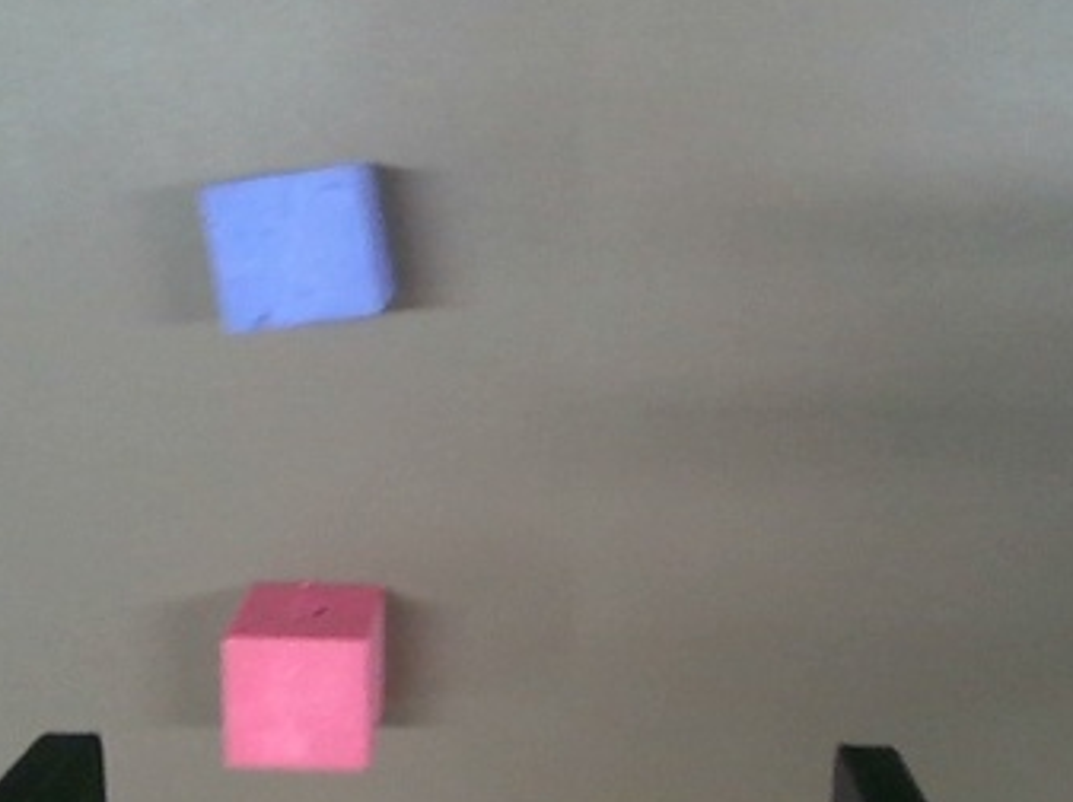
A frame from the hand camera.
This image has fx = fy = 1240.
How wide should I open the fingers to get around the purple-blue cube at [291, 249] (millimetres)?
69 millimetres.
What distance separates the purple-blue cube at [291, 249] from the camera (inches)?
18.9 inches.
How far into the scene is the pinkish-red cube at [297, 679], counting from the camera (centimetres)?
51.4 centimetres.
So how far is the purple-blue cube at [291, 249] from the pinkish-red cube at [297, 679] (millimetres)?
180 millimetres.
